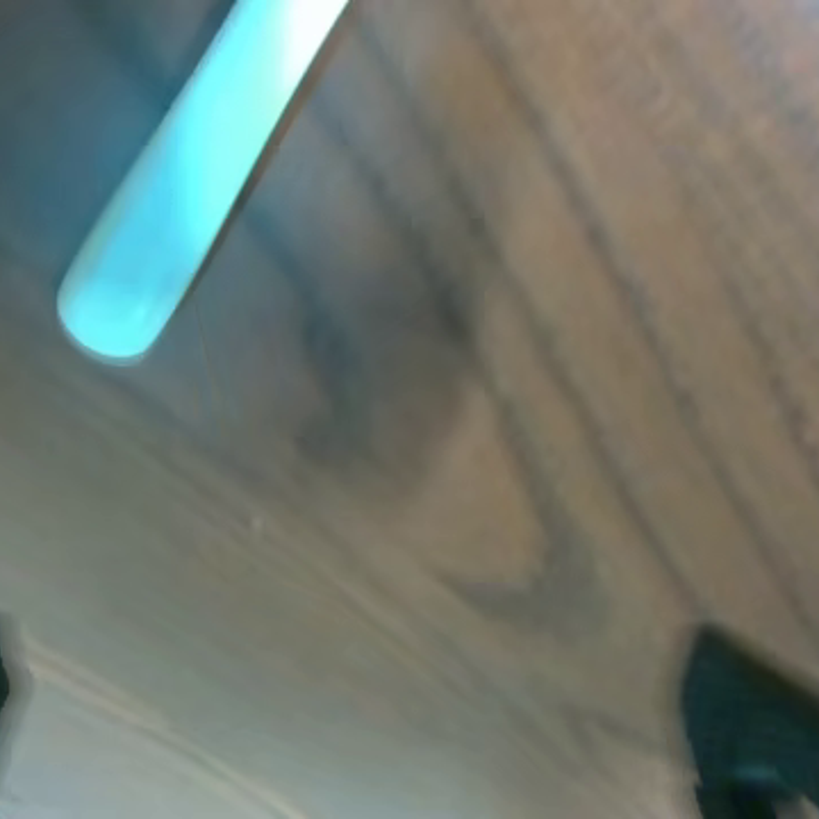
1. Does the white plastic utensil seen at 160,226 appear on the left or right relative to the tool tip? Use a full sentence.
With respect to the fingers, the white plastic utensil seen at 160,226 is located on the left.
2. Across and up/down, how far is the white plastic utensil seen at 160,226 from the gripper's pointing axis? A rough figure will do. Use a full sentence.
To center the white plastic utensil seen at 160,226 on the tool axis, the gripper moves 3 centimetres left and 4 centimetres up.
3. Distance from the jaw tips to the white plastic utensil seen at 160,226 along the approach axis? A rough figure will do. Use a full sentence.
Along where the gripper points, the separation between its tips and the white plastic utensil seen at 160,226 is 7 centimetres.
